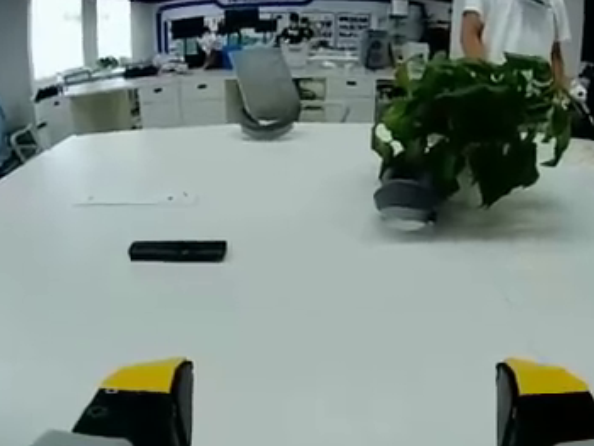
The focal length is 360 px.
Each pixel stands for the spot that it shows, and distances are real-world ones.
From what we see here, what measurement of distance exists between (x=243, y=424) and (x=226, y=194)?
1.542 feet

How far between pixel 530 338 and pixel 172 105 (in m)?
2.743

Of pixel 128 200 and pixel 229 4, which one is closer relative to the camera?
pixel 128 200

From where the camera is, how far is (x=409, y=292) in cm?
41.6

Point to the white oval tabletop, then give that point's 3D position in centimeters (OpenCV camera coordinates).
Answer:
(365, 306), at (7.7, 9.6, 40.1)

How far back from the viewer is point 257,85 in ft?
5.058

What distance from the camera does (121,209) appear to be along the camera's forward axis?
0.632 metres

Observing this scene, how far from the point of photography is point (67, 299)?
0.404 meters

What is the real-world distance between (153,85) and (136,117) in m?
0.676

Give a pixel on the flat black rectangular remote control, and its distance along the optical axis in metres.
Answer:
(177, 250), 0.495 metres

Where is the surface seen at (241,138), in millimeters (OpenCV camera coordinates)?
(-164, -244, 1019)

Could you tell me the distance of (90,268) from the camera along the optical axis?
1.527 ft

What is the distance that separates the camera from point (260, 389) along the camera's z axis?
30.5 cm

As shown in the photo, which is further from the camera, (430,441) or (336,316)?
(336,316)

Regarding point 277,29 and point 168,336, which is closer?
point 168,336

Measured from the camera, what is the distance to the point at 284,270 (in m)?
0.465

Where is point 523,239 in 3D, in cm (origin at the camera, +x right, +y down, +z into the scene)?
(36.6, 3.2, 50.1)

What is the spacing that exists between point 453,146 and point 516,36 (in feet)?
3.138

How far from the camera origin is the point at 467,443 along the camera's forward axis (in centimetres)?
23.4
